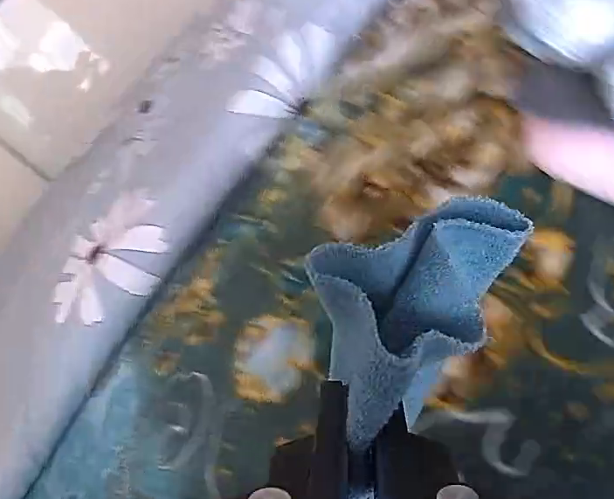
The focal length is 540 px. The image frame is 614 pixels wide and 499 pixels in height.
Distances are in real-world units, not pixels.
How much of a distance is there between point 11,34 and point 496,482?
1803 mm

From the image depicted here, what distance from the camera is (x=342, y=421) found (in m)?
0.098

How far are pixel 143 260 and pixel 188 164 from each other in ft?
0.354

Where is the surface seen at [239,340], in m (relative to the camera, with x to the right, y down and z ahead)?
(-0.050, 0.067, 0.393)

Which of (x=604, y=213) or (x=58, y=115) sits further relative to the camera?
(x=58, y=115)

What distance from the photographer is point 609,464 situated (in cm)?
16.4

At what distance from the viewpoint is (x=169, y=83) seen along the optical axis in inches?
40.07

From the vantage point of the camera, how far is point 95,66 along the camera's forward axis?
1.598 m

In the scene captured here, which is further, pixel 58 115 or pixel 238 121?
pixel 58 115

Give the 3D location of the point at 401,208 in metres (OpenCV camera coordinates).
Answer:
(0.061, -0.027, 0.342)

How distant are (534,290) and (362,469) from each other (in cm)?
16.8

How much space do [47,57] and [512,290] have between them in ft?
5.625

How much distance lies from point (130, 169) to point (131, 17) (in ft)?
3.706

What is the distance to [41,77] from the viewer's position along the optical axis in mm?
1532

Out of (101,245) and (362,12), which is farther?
(101,245)

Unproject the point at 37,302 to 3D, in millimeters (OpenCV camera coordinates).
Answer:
(-382, 73, 689)

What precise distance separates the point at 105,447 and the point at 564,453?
1.363ft

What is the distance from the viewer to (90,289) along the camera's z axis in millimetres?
540

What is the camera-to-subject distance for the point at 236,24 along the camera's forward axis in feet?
2.534

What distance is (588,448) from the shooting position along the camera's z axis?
0.175 metres

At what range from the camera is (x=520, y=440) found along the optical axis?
0.198 metres

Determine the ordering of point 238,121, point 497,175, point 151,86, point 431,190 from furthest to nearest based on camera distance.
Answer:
point 151,86 → point 238,121 → point 431,190 → point 497,175

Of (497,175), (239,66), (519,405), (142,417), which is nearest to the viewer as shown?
(519,405)
